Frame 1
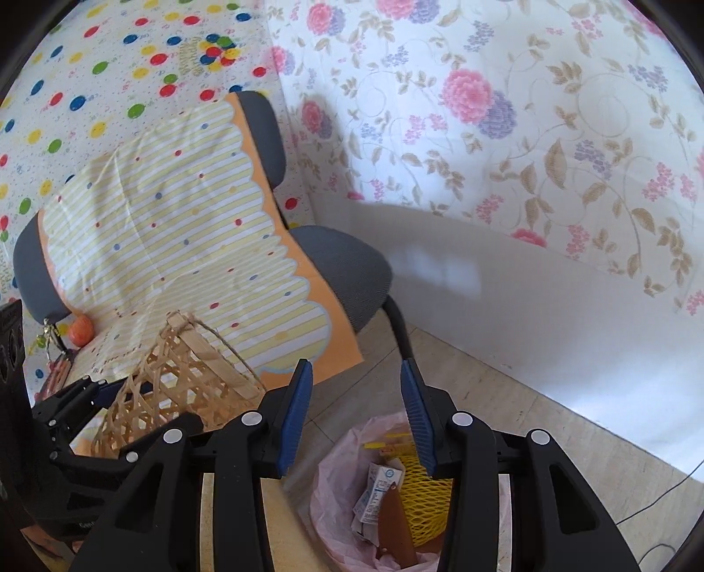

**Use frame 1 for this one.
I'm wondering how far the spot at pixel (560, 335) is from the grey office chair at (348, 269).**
about 50 cm

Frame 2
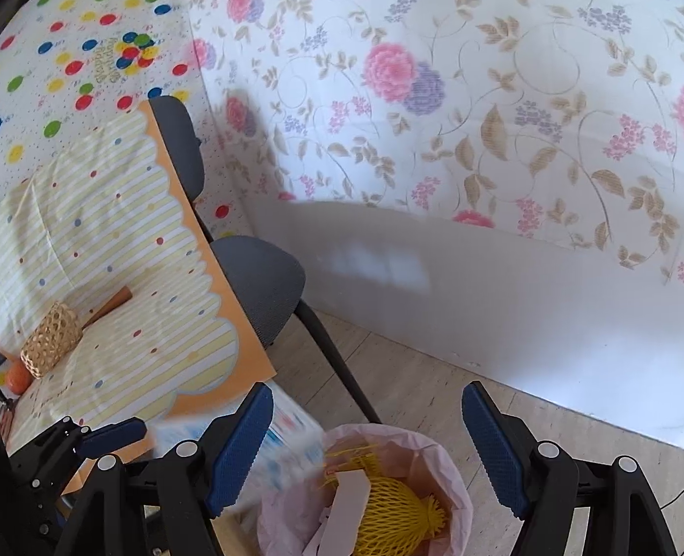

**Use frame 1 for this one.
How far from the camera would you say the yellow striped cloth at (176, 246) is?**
about 47 cm

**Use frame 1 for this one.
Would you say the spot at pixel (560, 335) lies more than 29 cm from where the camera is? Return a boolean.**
true

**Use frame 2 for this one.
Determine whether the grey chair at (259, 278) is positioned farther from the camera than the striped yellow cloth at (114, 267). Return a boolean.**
false

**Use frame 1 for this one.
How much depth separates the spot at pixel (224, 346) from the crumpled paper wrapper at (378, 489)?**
about 7 cm

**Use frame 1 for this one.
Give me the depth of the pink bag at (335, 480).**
about 34 cm

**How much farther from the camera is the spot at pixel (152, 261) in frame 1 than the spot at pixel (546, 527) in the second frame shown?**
42 cm

